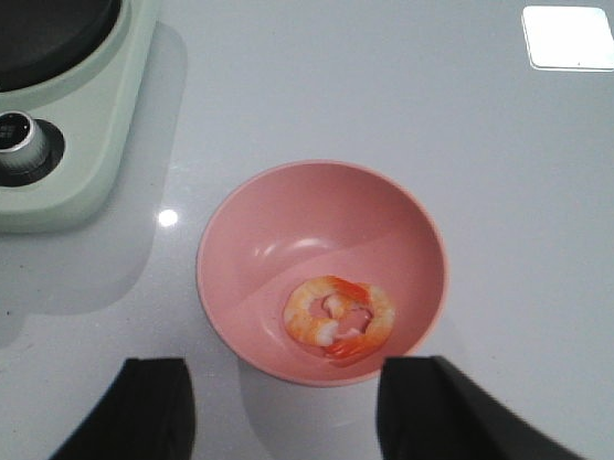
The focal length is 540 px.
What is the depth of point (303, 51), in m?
0.450
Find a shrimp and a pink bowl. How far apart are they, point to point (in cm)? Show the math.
Shrimp: at (311, 330), depth ≈ 32.1 cm
Pink bowl: at (306, 220), depth ≈ 34.2 cm
Offset in the image plane ≈ 6.7 cm
Depth offset = 34.2 − 32.1 = 2.1 cm
Distance = √(offset in the image plane² + depth offset²) = √(6.7² + 2.1²) = 7.0 cm
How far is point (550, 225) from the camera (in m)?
0.366
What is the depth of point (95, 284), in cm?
35.7
